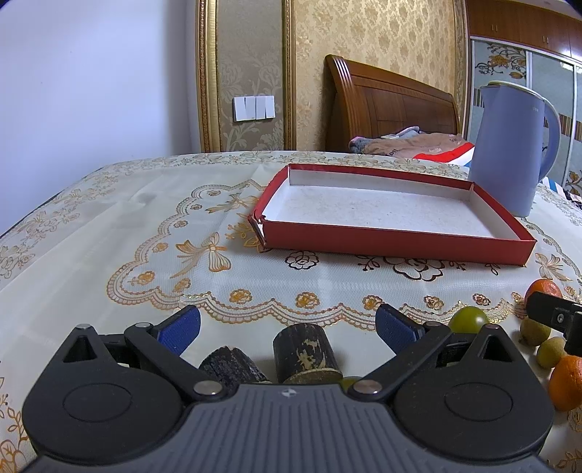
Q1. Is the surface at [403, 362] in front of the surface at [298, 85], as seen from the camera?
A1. yes

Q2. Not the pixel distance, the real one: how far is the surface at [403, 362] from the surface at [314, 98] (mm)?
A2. 1280 mm

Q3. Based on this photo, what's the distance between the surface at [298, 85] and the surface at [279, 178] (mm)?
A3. 902 mm

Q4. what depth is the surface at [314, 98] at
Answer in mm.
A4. 1136 mm

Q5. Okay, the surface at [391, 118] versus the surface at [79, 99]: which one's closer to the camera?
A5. the surface at [79, 99]

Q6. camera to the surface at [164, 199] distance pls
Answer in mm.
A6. 394 mm

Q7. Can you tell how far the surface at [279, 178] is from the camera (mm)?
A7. 378 mm

